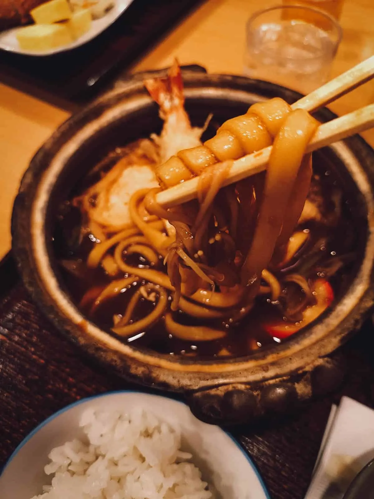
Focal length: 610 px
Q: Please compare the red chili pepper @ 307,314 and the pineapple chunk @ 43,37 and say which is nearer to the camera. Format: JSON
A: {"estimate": "red chili pepper"}
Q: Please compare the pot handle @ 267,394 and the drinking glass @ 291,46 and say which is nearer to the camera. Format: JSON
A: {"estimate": "pot handle"}
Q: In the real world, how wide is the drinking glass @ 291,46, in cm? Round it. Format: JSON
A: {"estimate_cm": 7}
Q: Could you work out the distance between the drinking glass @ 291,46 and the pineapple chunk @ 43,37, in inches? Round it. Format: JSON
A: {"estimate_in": 8}
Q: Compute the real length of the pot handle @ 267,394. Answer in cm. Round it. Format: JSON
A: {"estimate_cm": 7}
